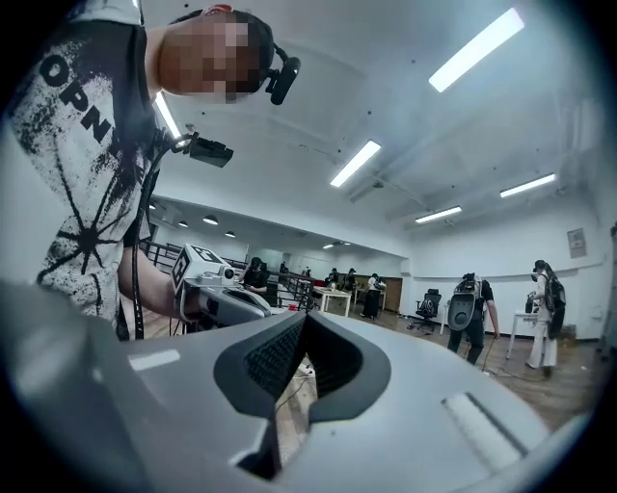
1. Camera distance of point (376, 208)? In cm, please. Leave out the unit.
458.3
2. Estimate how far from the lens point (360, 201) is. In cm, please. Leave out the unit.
450.4
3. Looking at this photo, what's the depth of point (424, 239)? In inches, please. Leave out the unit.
178.7
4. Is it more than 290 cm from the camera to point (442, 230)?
yep
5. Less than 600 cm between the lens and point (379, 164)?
yep
